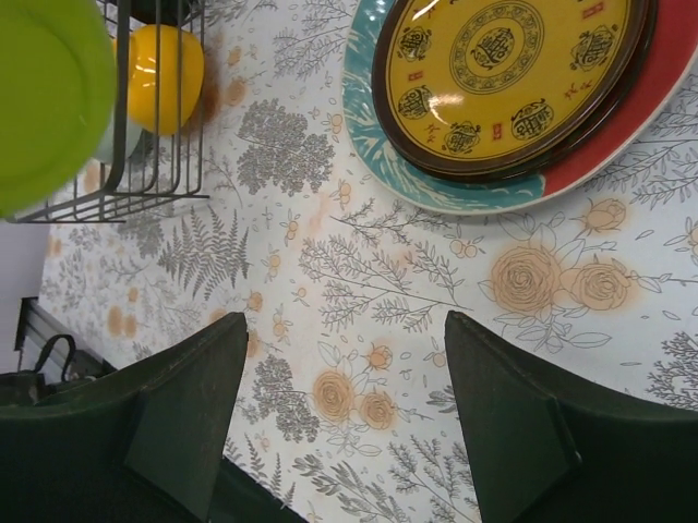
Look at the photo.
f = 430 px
How far apart are point (x=354, y=124) and point (x=260, y=460) in real space, point to point? 29.7 centimeters
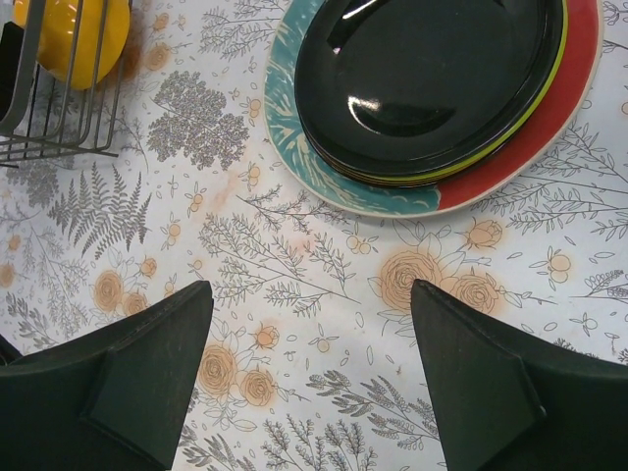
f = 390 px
How far apart are point (x=142, y=376) and point (x=49, y=204) in real space, point to point? 43.0 centimeters
